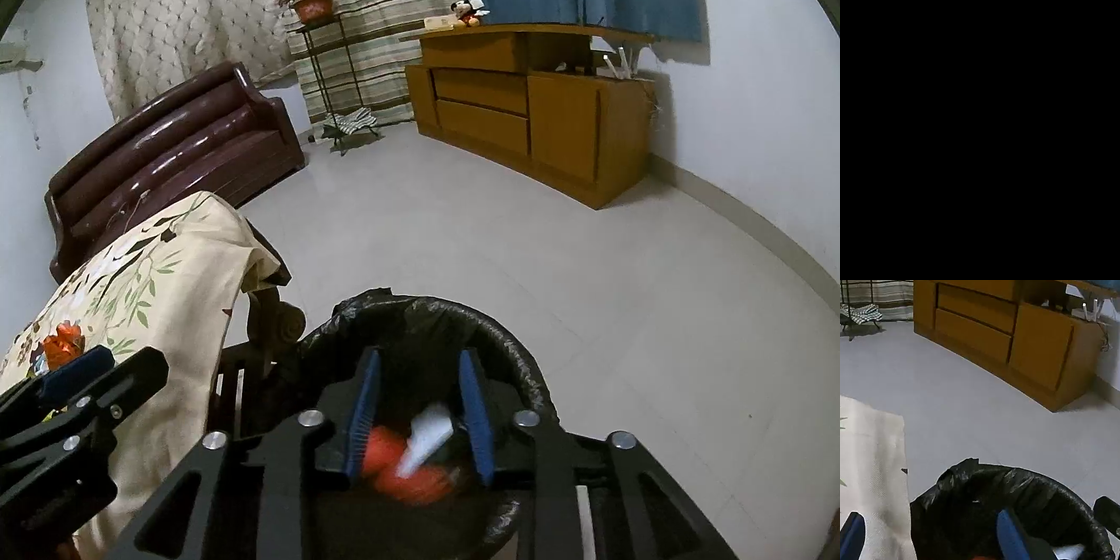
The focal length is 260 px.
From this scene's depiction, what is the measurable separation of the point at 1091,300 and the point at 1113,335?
0.293 meters

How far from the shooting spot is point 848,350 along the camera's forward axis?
1711 mm

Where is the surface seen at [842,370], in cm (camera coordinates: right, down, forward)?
(-84.1, -33.4, 146.2)

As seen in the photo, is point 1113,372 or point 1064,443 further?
point 1113,372

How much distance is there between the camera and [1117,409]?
1556mm

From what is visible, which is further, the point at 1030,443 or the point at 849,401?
the point at 1030,443

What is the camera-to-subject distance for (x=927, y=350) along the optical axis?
5.870 feet

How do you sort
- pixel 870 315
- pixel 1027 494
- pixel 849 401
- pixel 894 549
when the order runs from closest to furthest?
pixel 894 549 → pixel 849 401 → pixel 1027 494 → pixel 870 315

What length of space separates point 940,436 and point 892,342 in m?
1.135

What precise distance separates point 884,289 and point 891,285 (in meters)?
0.073

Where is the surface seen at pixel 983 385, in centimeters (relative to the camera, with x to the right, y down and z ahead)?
(2.6, -19.9, 148.3)

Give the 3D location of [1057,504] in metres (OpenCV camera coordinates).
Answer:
(0.101, 0.103, 0.310)

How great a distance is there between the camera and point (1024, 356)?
1349 mm

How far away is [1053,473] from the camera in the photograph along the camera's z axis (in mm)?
1012

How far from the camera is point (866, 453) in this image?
178mm

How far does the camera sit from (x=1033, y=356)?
1311 mm

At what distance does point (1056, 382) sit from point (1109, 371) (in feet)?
1.843

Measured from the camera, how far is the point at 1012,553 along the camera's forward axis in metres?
0.091

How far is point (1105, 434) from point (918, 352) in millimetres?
1301

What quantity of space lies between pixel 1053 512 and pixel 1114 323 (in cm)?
151.8

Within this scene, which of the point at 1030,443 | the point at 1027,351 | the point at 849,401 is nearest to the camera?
the point at 849,401

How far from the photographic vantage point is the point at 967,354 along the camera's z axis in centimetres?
168.1
